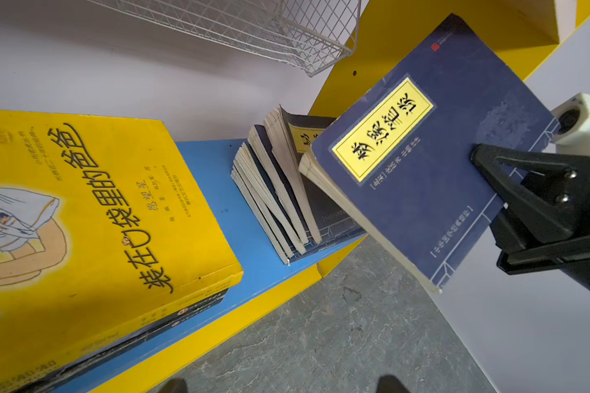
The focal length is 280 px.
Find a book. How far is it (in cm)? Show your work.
Position in the image: (388, 159)
Opposite edges: (372, 87), (502, 206)
Size in pixels = √((502 - 372)² + (206 - 87)²) = 176 px
Physical size ≈ 12.8 cm
Distance = focal length × physical size / size in pixels = 280 × 12.8 / 176 = 20.4 cm
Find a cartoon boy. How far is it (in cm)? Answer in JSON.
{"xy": [9, 215], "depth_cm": 14.6}
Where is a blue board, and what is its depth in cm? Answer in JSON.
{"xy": [207, 155], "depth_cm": 34.9}
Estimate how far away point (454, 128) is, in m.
0.216
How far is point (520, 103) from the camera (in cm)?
22.9
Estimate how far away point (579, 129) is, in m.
0.228
